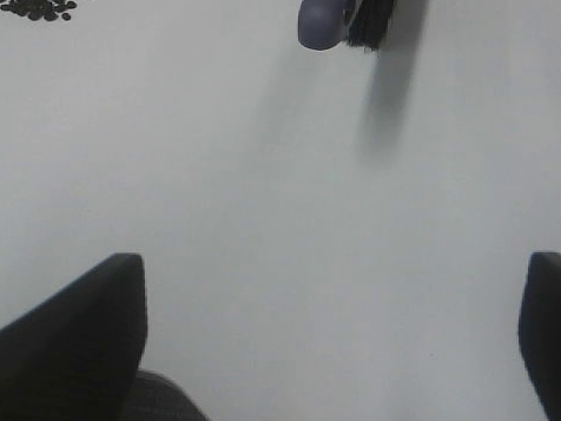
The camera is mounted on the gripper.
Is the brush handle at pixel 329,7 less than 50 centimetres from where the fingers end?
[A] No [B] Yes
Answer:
B
